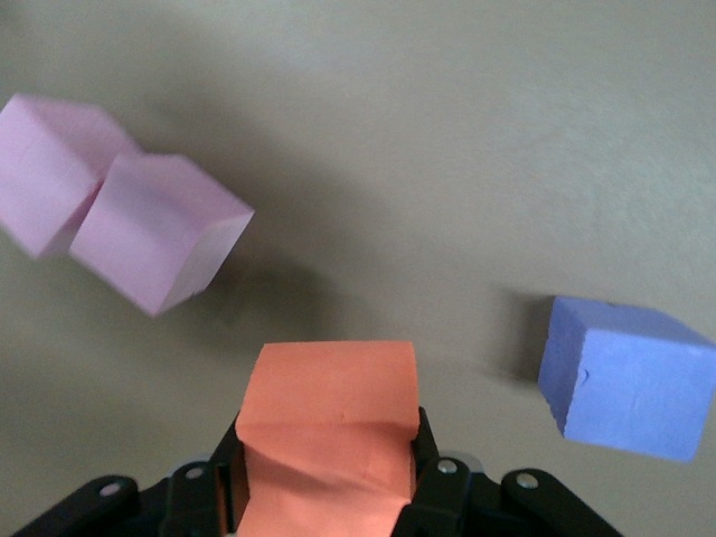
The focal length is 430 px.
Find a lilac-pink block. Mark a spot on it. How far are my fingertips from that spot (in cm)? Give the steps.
Where the fingertips would meet: at (332, 427), depth ≈ 16.4 cm
Lilac-pink block: at (162, 226), depth ≈ 21.6 cm
Forward = object depth - fingertip depth = 21.6 - 16.4 = 5.2 cm
Right of the fingertips ≈ -8.8 cm
Down from the fingertips ≈ -8.2 cm
Straight-line distance = √(forward² + right² + down²) = √(5.2² + (-8.8)² + (-8.2)²) = 13.1 cm
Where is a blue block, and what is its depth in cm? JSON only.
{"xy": [628, 375], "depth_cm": 20.0}
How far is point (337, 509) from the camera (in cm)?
13.3
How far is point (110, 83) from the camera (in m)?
0.268
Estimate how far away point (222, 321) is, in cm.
29.2
